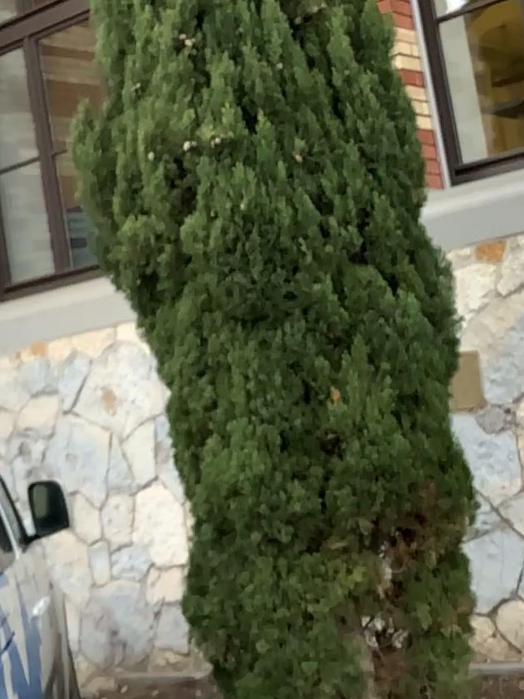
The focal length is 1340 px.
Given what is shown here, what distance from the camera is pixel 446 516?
4757 mm

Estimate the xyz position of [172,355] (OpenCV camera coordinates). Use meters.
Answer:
(-0.32, 0.02, 4.71)

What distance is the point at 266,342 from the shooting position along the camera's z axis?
4445 millimetres

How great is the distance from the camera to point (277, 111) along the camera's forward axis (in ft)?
14.7

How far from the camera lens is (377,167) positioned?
4.62 m

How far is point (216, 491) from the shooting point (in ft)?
15.4

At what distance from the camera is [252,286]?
14.6 ft

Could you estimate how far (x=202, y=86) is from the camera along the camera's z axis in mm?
4497

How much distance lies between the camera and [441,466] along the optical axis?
468 cm

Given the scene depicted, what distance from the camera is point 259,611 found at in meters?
4.57
